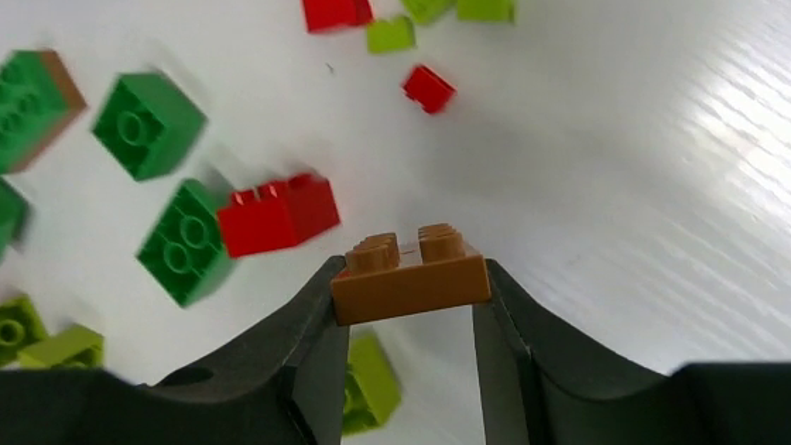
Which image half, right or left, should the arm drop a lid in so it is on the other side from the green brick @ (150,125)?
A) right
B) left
A
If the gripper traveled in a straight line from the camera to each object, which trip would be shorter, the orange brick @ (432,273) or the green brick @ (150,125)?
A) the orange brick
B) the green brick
A
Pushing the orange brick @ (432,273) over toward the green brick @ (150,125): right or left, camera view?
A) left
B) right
A
